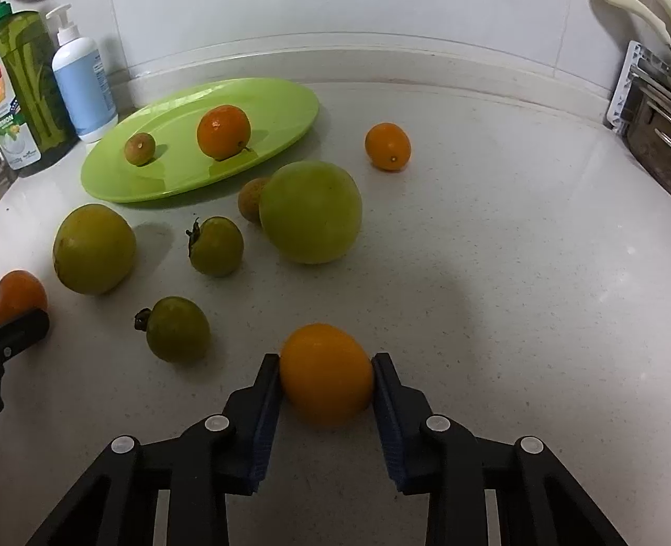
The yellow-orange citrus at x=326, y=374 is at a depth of 0.098 m.
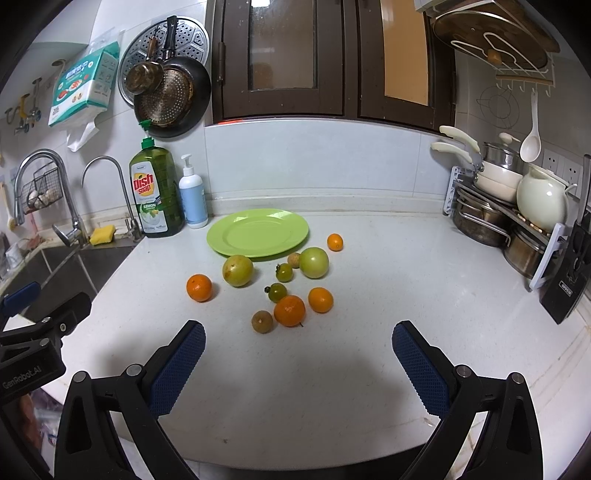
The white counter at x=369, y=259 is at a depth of 0.420 m.
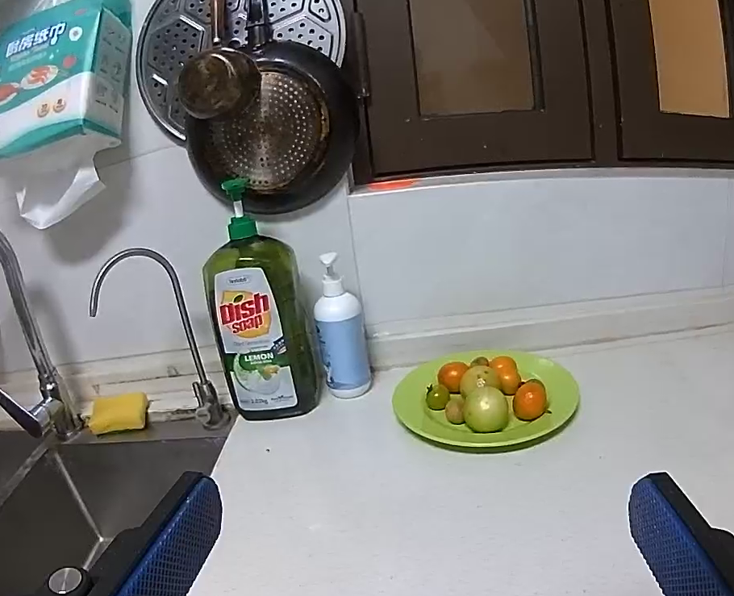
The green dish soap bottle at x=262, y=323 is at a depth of 0.565 m.
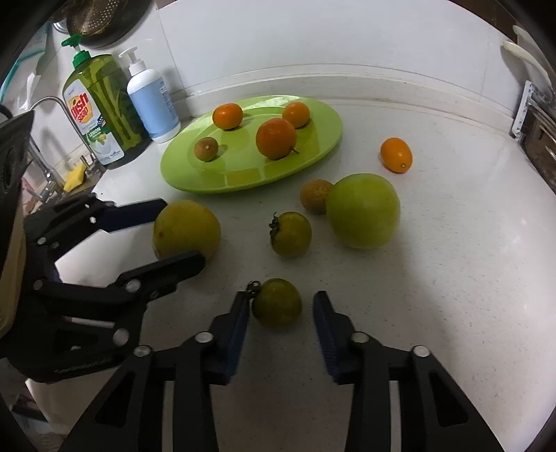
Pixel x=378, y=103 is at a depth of 0.276 m.
